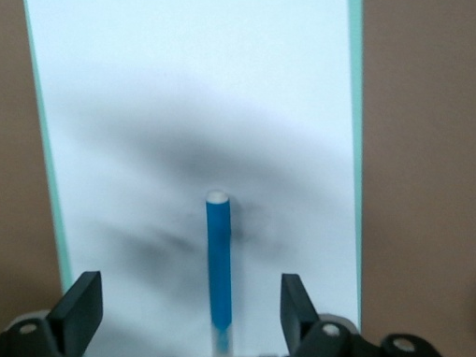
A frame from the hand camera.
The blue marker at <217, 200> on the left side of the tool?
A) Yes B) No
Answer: B) No
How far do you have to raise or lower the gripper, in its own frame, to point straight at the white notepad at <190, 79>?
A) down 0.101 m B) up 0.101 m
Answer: B) up 0.101 m
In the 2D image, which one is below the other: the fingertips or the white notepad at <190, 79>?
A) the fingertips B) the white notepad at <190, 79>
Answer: A) the fingertips
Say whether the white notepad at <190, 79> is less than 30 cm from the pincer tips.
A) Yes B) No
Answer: A) Yes
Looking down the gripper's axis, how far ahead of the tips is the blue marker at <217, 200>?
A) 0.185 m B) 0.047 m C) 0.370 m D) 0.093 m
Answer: D) 0.093 m
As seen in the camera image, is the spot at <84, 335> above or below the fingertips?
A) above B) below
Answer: B) below
